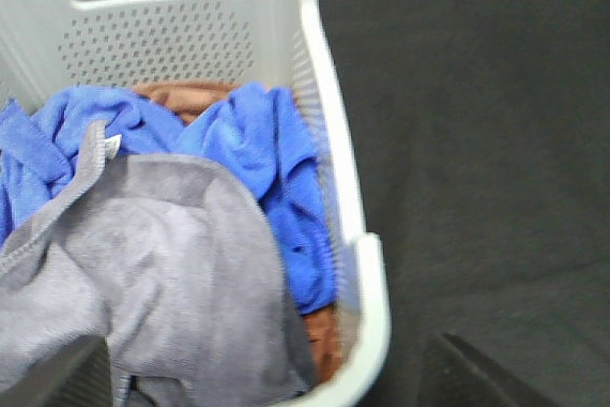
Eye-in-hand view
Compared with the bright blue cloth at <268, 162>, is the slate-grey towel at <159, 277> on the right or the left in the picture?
Left.

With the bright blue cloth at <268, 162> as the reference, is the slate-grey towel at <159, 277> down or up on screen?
Down.

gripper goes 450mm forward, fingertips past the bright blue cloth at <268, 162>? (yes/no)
Yes.

